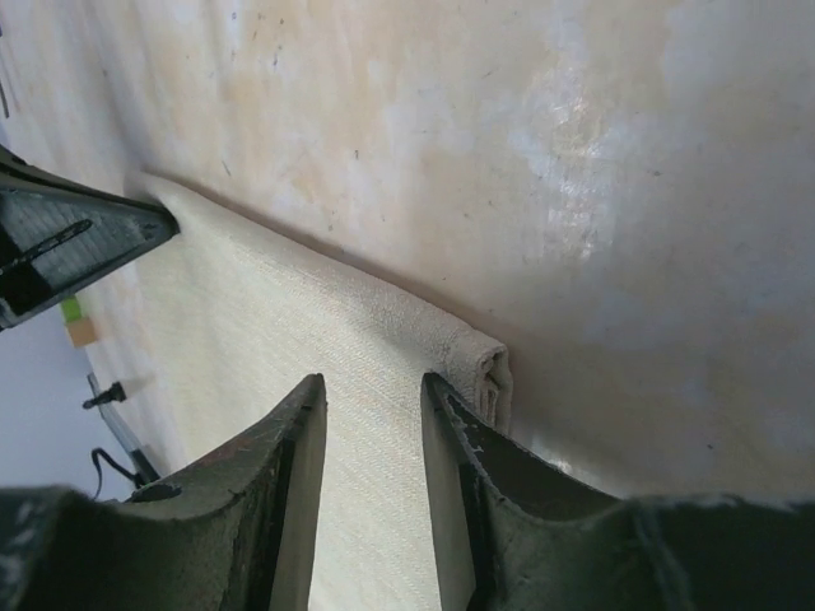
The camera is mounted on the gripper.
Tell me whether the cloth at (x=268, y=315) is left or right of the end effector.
Left
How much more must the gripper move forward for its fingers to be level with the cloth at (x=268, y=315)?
0.057 m
